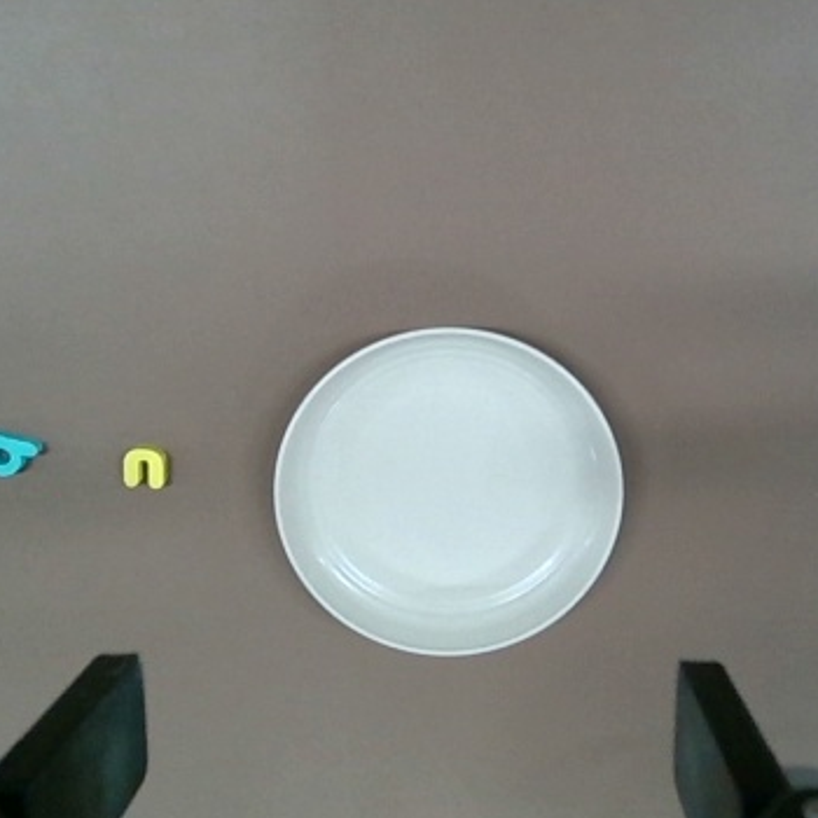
the plate range from camera (cm):
53.2
estimated width of the plate (cm):
19.6
